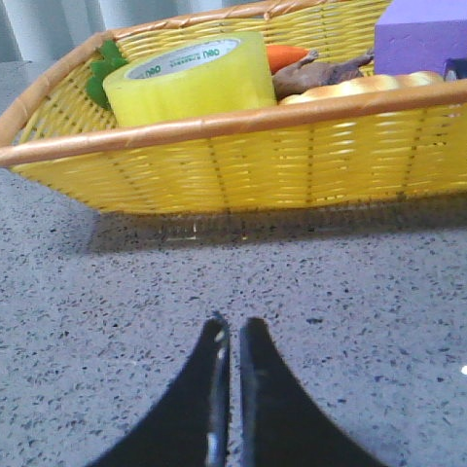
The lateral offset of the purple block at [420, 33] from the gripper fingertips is 0.13m right.
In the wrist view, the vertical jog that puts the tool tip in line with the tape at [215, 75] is 0.05m up.
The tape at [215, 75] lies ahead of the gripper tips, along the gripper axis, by 0.20m.
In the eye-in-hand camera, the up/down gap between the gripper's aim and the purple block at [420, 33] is 0.08m up.
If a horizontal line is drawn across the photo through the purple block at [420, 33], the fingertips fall below it.
